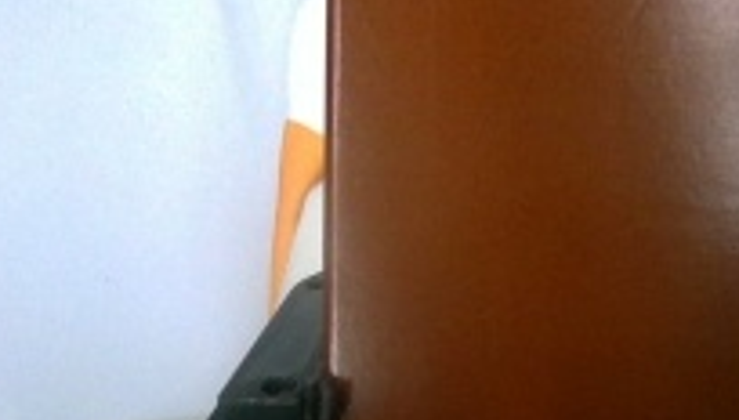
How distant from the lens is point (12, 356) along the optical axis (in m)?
0.279

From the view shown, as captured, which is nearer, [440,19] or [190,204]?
[440,19]

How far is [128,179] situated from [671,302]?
8.93 inches

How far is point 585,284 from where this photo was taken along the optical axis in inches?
2.99

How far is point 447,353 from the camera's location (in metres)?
0.078

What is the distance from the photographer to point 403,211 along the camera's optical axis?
0.260ft

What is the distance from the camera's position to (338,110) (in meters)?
0.081

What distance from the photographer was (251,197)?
268 mm

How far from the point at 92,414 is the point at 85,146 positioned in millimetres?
89

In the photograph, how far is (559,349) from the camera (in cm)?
7.6

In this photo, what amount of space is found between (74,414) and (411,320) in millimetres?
231

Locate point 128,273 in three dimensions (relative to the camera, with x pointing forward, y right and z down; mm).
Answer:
(274, -78, 22)

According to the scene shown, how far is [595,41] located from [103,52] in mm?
226

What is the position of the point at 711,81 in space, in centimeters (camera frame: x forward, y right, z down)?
(7.5, 3.4, -1.3)

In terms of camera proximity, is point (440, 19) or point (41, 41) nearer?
point (440, 19)

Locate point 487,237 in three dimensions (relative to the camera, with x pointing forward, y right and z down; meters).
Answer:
(0.078, 0.012, 0.003)

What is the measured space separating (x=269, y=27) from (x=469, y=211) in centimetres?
20.1

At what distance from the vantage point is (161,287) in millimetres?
272

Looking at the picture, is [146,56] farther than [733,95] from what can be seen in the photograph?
Yes

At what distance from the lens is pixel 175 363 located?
27.2 cm
